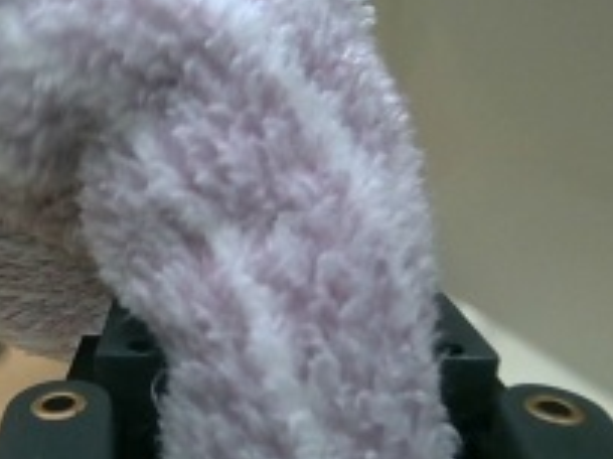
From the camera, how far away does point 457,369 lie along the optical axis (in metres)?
0.08

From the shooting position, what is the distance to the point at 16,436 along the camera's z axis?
0.06m

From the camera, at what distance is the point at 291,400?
0.220ft

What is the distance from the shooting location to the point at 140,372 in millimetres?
75

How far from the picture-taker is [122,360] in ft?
0.25

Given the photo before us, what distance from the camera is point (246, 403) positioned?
6.7 cm

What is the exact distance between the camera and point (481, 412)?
8.0cm

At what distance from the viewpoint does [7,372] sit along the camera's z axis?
0.749ft

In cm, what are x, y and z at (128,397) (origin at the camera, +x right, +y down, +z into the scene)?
(-2.1, 2.0, 7.5)

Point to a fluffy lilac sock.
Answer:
(227, 279)
